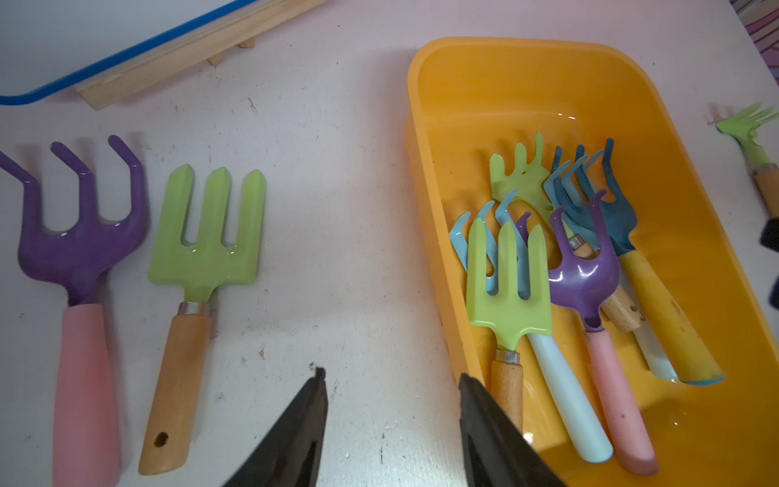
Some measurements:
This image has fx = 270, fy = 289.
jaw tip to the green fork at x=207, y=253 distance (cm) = 17.5
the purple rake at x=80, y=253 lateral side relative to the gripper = left
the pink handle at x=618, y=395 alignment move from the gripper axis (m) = 0.182 right, 0.112 down
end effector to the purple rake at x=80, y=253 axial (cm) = 9.7
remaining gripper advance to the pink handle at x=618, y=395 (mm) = 78
